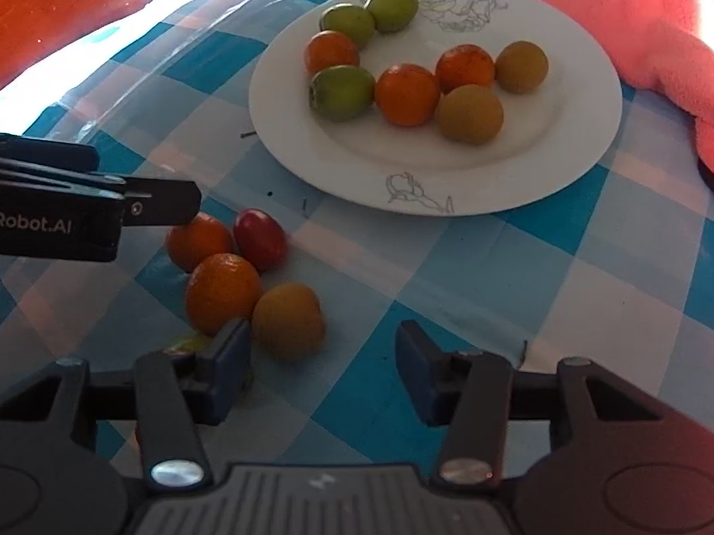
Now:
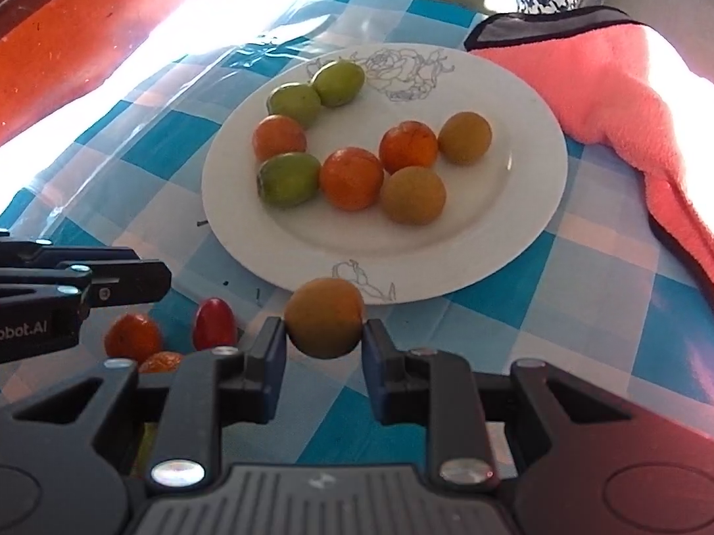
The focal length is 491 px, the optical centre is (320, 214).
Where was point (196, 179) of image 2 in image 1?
[242, 92]
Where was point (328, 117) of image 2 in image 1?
[380, 41]
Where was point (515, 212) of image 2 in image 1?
[572, 140]
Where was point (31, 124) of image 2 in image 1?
[66, 44]
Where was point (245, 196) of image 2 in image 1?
[296, 107]
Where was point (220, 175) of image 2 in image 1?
[268, 87]
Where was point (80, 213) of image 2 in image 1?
[115, 126]
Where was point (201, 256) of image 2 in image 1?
[244, 167]
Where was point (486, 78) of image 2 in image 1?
[540, 18]
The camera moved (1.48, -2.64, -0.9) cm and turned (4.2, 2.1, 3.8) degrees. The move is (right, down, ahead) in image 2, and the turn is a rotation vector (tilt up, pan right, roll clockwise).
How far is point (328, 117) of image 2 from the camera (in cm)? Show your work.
In image 1: (380, 41)
Lens distortion: too large to triangulate
Depth by eye ≈ 30.8 cm
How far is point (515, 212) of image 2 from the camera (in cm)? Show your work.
In image 1: (572, 140)
Lens distortion: too large to triangulate
Depth by eye ≈ 22.3 cm
